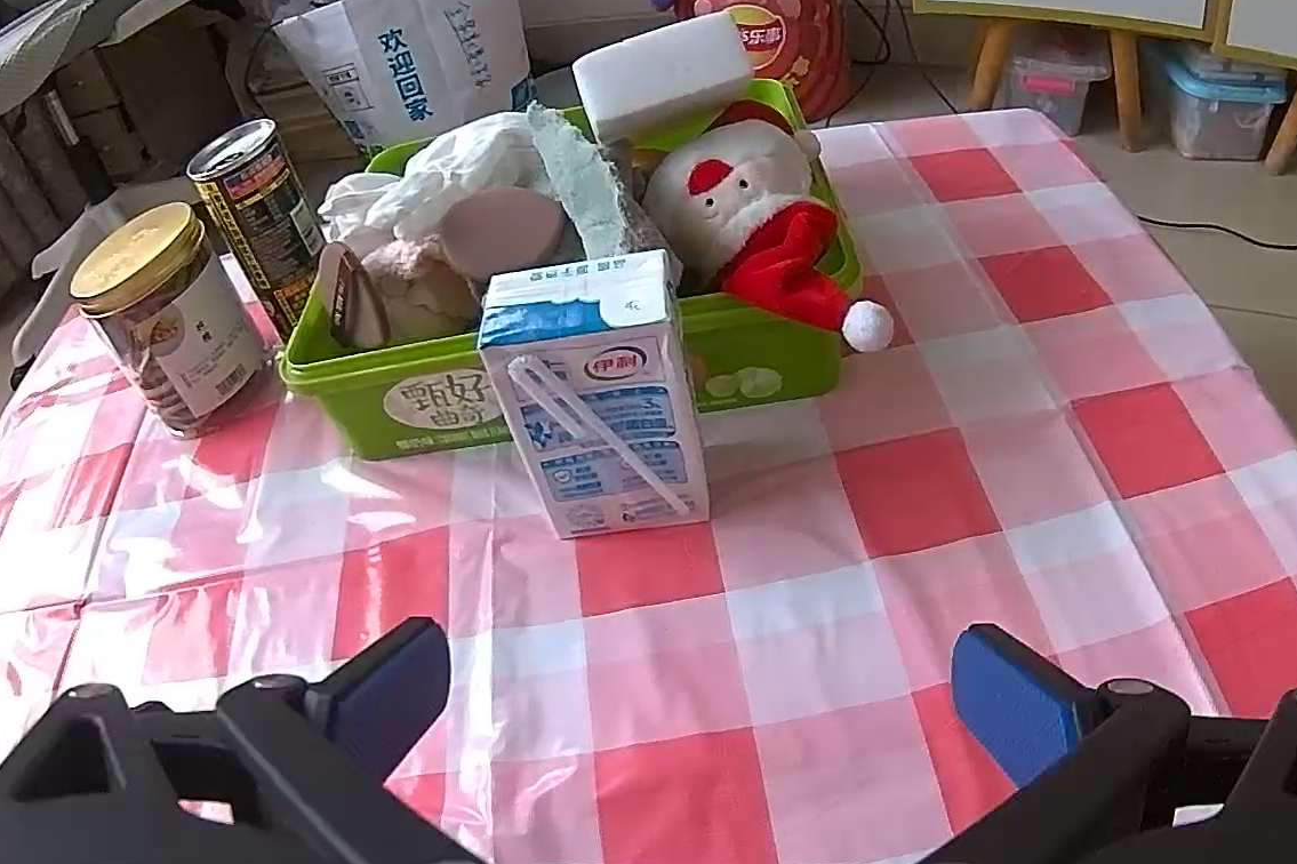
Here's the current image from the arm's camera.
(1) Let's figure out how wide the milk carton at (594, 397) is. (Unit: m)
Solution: Approximately 0.066 metres.
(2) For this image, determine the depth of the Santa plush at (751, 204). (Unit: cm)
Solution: 33.1 centimetres.
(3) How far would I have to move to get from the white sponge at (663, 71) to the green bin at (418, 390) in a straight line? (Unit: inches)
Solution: Approximately 6.7 inches.
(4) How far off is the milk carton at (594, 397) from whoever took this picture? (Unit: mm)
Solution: 289 millimetres, roughly.
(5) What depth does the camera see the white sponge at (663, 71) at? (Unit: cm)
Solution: 32.2 centimetres, roughly.
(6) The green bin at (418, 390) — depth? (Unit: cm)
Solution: Around 35.7 centimetres.
